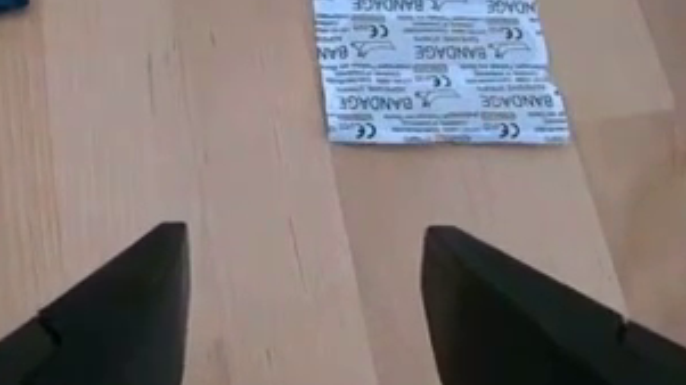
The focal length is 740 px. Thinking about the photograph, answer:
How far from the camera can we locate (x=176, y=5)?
0.262m

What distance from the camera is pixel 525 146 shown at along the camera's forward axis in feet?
0.920

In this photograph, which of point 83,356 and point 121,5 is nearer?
point 83,356

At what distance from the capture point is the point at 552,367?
76mm

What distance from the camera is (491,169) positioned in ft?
0.901

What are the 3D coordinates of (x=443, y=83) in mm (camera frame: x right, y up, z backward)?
(36, 41, -279)

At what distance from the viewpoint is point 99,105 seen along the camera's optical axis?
0.245 metres

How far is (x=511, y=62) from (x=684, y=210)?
3.23 inches

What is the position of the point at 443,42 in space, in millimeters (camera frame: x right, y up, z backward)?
(37, 57, -284)

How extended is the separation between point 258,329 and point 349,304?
0.103 ft

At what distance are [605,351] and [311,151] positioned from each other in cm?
19.1

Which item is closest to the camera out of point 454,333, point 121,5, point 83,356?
point 83,356

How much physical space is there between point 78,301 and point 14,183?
0.575 feet

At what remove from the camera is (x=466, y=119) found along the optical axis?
0.277m

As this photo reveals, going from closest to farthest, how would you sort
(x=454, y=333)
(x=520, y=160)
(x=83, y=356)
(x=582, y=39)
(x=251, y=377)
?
(x=83, y=356), (x=454, y=333), (x=251, y=377), (x=520, y=160), (x=582, y=39)

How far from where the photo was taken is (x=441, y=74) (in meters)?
0.280

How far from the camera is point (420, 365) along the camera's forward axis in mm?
249

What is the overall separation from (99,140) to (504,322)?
189 millimetres

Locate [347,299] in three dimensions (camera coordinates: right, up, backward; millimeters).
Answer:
(1, -35, -249)

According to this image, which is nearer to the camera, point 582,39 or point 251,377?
point 251,377

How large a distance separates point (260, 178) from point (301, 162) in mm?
16

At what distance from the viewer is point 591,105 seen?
0.292 meters
